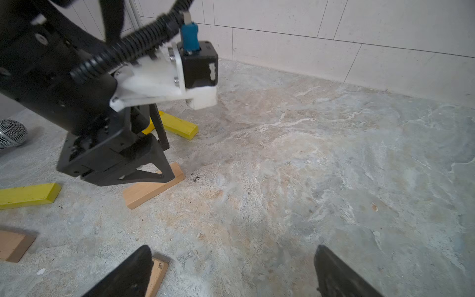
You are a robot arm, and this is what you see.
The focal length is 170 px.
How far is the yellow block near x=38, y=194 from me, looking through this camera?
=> 26.0cm
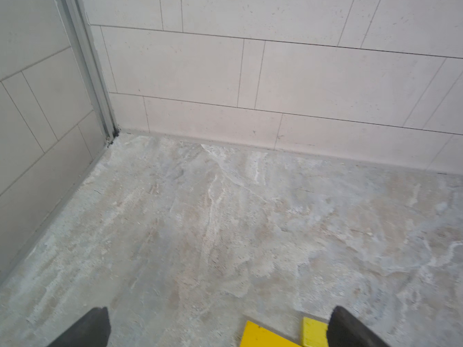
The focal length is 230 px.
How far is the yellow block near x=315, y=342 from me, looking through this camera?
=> 25.3cm
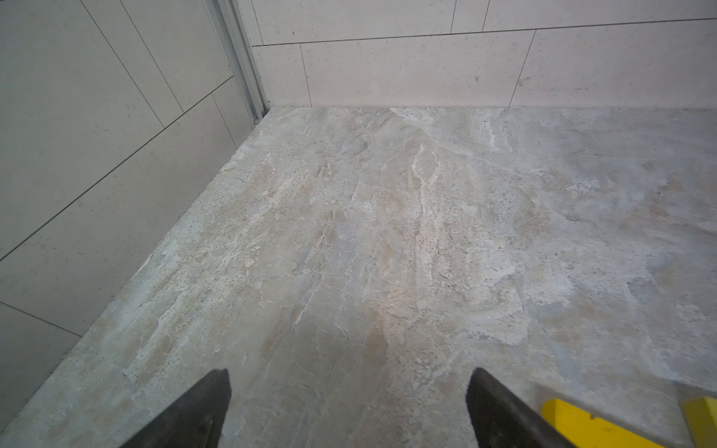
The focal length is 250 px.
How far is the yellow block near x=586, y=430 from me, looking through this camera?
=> 11.7cm
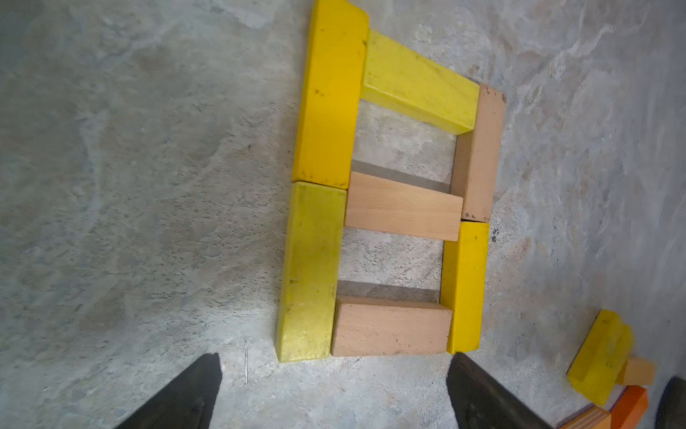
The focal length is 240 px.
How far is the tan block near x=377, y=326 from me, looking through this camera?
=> 14.3cm
